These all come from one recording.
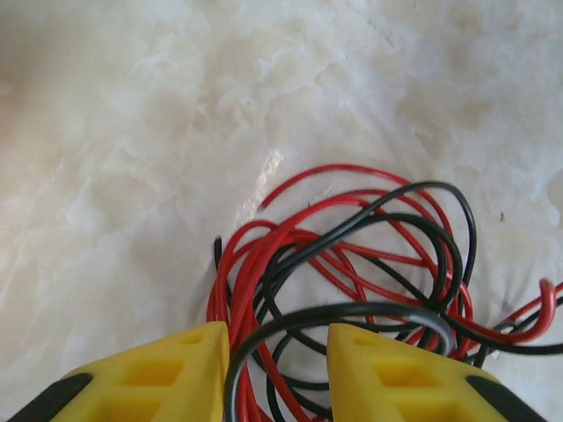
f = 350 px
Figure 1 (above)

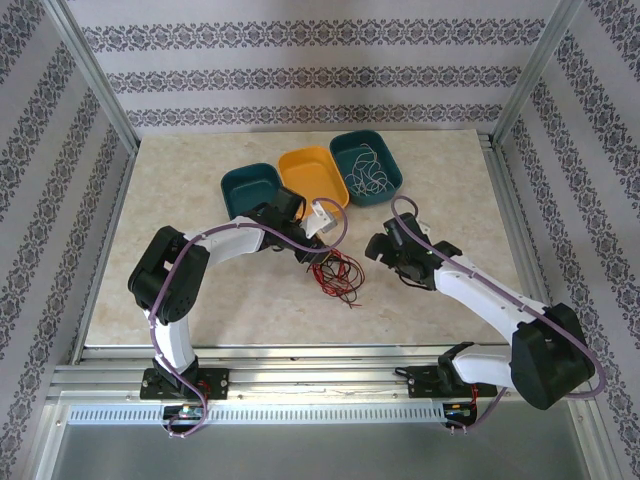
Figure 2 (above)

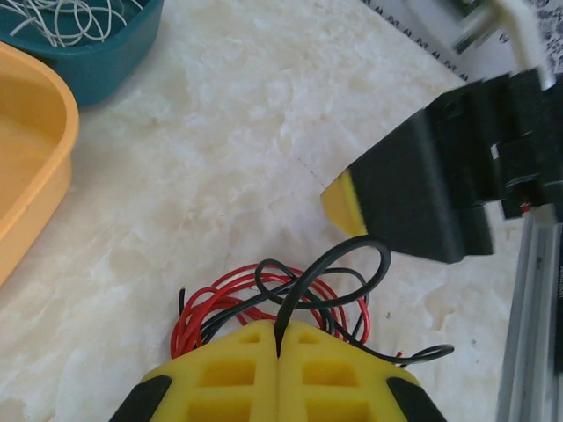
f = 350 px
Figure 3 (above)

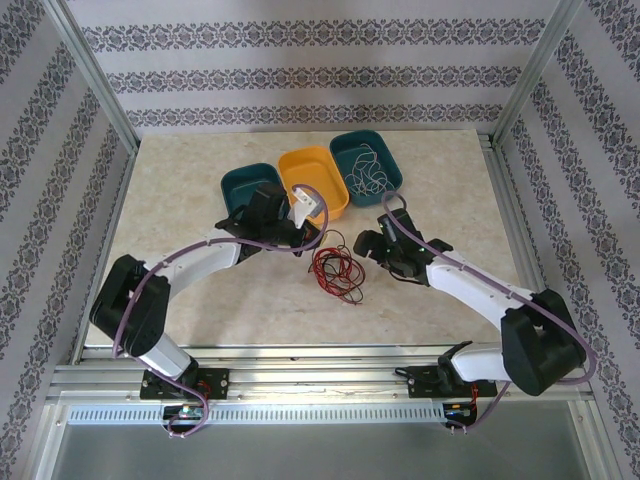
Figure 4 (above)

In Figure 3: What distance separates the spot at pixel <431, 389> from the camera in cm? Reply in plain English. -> 26.1 centimeters, roughly.
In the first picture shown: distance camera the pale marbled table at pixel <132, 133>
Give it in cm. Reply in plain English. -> 15.3 centimeters from the camera.
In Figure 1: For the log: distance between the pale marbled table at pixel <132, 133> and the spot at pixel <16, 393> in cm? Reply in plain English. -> roughly 10.7 centimeters
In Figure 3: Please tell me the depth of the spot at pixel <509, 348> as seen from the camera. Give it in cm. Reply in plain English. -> Estimated at 30.6 centimeters.
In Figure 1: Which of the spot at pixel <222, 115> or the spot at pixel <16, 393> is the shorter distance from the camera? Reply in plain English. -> Pretty sure it's the spot at pixel <16, 393>.
